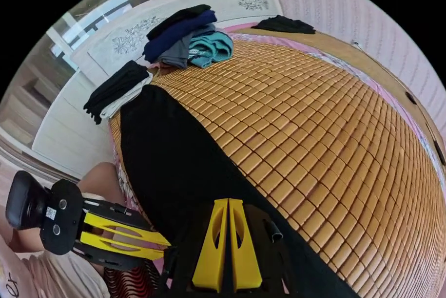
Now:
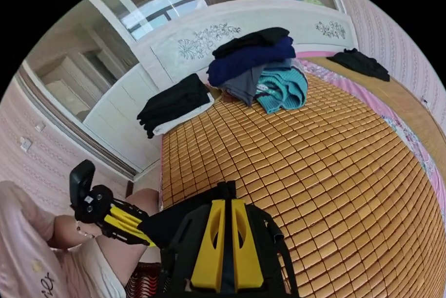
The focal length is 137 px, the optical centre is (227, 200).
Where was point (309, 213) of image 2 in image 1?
[259, 109]
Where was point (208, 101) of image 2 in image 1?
[147, 75]
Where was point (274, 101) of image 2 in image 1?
[206, 59]
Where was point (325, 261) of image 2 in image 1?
[292, 136]
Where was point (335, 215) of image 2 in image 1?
[282, 105]
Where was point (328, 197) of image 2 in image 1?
[270, 97]
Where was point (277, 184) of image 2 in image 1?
[222, 101]
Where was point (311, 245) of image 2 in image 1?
[272, 128]
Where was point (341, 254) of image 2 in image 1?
[303, 129]
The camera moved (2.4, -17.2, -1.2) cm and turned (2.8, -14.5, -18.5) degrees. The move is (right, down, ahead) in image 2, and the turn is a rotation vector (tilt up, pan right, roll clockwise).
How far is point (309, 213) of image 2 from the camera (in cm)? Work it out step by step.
Same point in image 1: (259, 109)
Lens distortion: too large to triangulate
Depth ≈ 24.8 cm
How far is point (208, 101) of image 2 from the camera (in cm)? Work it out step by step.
Same point in image 1: (147, 75)
Lens distortion: too large to triangulate
Depth ≈ 45.7 cm
